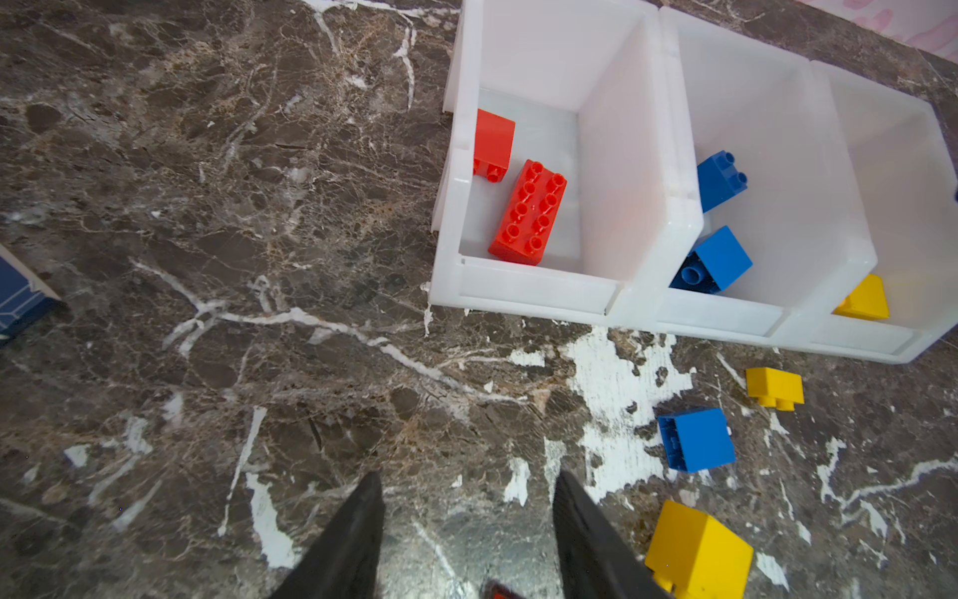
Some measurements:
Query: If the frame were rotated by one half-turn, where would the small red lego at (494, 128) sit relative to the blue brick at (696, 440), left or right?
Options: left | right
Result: right
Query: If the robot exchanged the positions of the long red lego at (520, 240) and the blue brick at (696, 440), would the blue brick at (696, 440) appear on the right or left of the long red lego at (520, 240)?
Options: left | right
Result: left
